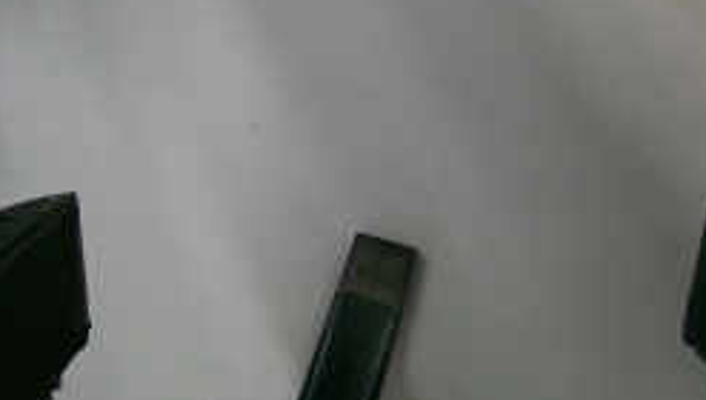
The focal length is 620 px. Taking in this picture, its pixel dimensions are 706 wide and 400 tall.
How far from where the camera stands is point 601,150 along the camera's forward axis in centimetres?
16.7

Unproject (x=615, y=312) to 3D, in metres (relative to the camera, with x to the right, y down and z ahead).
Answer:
(0.063, 0.027, 0.155)

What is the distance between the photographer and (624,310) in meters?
0.155

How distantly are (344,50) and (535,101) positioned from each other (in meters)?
0.056

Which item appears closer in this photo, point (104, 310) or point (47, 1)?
point (104, 310)

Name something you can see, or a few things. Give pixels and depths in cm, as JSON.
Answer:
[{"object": "small black bar", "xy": [347, 390], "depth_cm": 14.4}]

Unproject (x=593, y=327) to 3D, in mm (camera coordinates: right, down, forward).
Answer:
(57, 30, 154)

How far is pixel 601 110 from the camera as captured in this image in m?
0.170

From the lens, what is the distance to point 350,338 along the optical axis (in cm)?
14.7

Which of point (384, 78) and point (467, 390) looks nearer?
point (467, 390)

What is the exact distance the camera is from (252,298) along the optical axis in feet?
0.525

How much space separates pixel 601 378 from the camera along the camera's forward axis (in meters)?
0.150

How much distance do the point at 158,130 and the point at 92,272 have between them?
4.3cm

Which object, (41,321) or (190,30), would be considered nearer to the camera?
(41,321)

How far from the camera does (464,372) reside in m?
0.152

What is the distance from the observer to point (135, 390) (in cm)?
15.5

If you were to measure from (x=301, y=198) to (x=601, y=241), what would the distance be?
77 mm

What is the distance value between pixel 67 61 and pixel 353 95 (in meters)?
0.089
